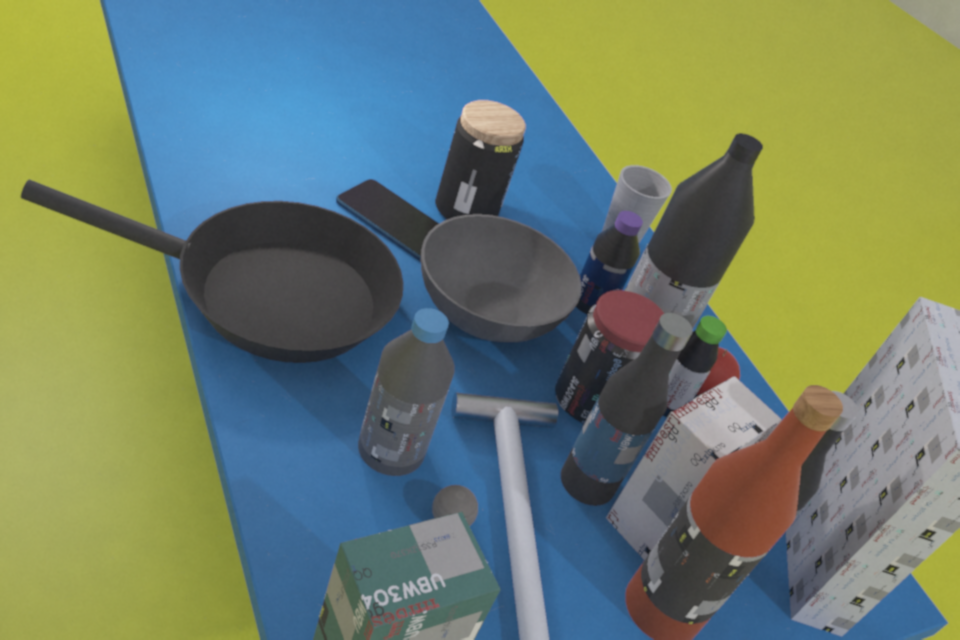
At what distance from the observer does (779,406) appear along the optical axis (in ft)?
3.66

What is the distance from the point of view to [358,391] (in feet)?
3.15

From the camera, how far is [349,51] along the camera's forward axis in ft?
4.79

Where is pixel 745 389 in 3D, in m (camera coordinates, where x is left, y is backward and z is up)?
(-0.248, -0.861, -0.065)

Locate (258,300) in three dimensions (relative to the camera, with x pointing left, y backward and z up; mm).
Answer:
(243, -1012, 21)

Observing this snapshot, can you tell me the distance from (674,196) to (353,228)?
0.38 metres

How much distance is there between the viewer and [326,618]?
0.69 metres

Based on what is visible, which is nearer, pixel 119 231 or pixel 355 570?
pixel 355 570

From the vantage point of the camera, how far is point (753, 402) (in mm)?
851

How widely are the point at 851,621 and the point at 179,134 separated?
965mm

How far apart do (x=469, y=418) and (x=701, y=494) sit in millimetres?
289

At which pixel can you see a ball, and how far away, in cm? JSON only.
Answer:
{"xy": [455, 503], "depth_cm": 84.1}

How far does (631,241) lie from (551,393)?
0.21 m

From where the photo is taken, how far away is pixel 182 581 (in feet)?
4.60

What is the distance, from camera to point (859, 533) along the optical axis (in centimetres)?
82.1

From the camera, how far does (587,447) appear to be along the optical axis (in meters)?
0.89

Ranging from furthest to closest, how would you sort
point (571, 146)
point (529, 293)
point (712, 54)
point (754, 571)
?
point (712, 54), point (571, 146), point (529, 293), point (754, 571)

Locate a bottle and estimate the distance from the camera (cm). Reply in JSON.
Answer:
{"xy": [610, 260], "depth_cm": 108.7}

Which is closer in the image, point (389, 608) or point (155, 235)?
point (389, 608)
